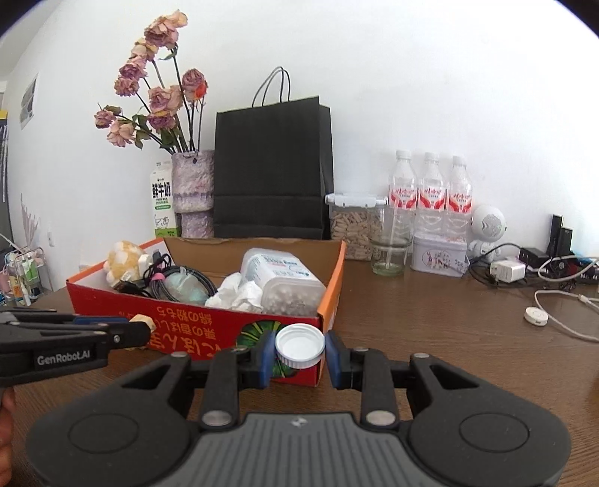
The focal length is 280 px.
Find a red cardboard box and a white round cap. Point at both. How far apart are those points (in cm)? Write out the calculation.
Red cardboard box: pixel (195, 322), depth ≈ 22.0 cm
White round cap: pixel (300, 343), depth ≈ 13.5 cm
Gap in the image plane ≈ 8.9 cm
Depth gap = 22.0 - 13.5 = 8.5 cm
Straight-line distance = √(gap in the image plane² + depth gap²) = √(8.9² + 8.5²) = 12.3 cm
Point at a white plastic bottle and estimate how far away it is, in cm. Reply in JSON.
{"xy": [281, 274], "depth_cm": 25.2}
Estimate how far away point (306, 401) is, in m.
0.207
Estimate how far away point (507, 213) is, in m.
0.499
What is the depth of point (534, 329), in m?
0.267
